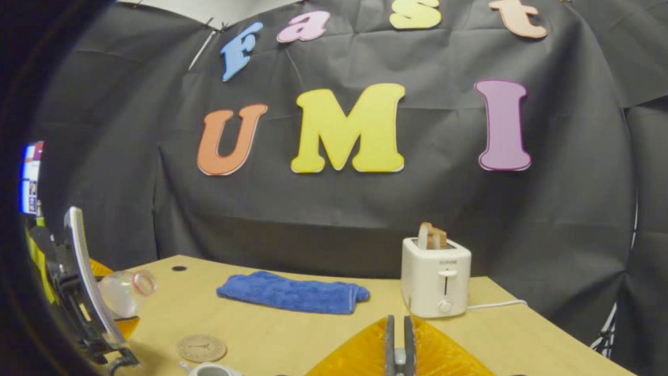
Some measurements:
- Do you have the coaster in sight? (Y/N)
= Y
- At which pixel can you see the toaster, and how far away, in mm?
= column 436, row 278, 438 millimetres
- Between the spot at column 450, row 74 and the spot at column 259, row 46, what's closest to the camera?
= spot at column 450, row 74
- How far is the cloth seen at column 287, row 292 from where the picture was taken? (Unit: mm) Just the number.
= 583
- If I'm looking through this camera, how far away is the spot at column 444, row 290? (Unit: mm) Just the number.
= 434
